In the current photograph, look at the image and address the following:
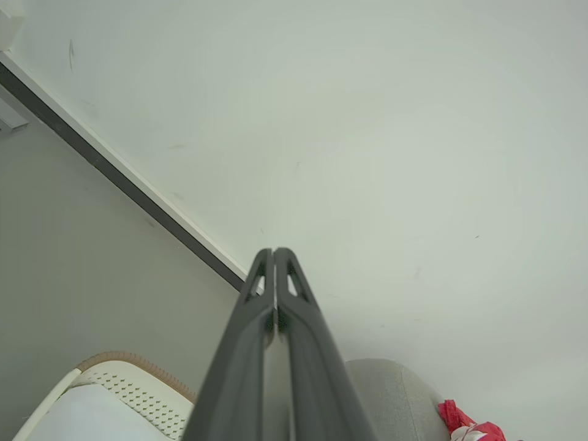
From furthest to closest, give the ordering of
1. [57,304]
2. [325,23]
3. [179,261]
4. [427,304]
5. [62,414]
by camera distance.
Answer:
[427,304] > [179,261] > [325,23] > [57,304] > [62,414]

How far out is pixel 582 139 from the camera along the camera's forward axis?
61.8 centimetres

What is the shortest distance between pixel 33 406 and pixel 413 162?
2.577 ft

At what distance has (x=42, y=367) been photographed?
394 millimetres

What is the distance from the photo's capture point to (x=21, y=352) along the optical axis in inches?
15.06

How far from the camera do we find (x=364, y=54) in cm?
55.9

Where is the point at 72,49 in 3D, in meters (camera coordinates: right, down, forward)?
(-0.441, -0.344, 0.554)

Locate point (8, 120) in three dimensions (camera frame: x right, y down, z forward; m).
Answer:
(-0.505, -0.179, 0.475)

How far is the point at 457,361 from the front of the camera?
982 millimetres

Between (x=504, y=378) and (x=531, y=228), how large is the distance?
61.7 cm

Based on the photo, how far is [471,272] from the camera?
79.7 cm

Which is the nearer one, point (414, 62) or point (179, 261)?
point (414, 62)

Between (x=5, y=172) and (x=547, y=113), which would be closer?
(x=5, y=172)

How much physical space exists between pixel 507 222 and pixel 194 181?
28.97 inches

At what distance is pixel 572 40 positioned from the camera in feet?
1.75

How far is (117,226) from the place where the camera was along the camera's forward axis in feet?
2.11

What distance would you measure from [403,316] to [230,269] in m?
0.53

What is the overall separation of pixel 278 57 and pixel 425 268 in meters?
0.62

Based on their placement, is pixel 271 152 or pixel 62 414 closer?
pixel 62 414

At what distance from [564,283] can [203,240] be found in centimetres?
95.2

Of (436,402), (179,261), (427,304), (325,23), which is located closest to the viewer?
(325,23)

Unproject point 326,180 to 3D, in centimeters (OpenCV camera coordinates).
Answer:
(7.1, -9.0, 68.5)

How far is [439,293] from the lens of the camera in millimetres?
838
